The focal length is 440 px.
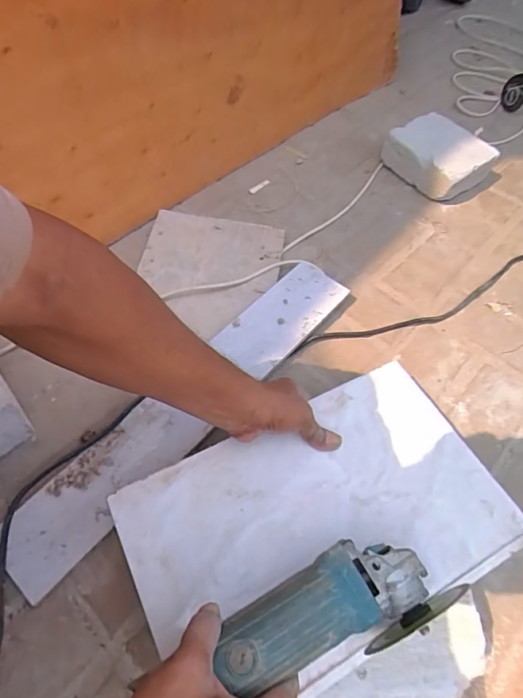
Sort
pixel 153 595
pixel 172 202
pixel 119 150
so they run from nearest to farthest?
pixel 153 595
pixel 119 150
pixel 172 202

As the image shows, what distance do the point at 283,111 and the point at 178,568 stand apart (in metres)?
0.905

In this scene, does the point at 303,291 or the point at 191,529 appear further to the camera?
the point at 303,291

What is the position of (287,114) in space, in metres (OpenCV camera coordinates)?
(0.057, -0.517, 0.974)

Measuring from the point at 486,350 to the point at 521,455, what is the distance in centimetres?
17.1

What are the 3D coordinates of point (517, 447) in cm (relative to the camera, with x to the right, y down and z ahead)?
(36.2, 14.0, 63.8)

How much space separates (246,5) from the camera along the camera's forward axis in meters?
0.780

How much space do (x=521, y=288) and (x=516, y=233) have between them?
15.4 cm

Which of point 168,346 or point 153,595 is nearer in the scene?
point 168,346

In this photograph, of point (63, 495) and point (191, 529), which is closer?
point (191, 529)

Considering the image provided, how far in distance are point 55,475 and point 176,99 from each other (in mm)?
636

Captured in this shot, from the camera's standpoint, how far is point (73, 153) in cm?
66.4

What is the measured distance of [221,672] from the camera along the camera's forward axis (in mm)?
321

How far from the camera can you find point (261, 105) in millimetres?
901

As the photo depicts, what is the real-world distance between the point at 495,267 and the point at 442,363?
0.258 meters

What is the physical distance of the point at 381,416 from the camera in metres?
0.555

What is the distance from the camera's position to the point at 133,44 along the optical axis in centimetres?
65.7

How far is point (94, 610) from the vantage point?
1.610ft

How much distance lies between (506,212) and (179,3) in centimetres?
72.5

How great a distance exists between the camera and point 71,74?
61.2cm

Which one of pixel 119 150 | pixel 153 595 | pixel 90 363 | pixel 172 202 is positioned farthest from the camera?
pixel 172 202

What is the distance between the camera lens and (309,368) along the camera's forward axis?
67.7cm

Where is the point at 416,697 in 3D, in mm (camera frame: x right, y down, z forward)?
(139, 313, 408)
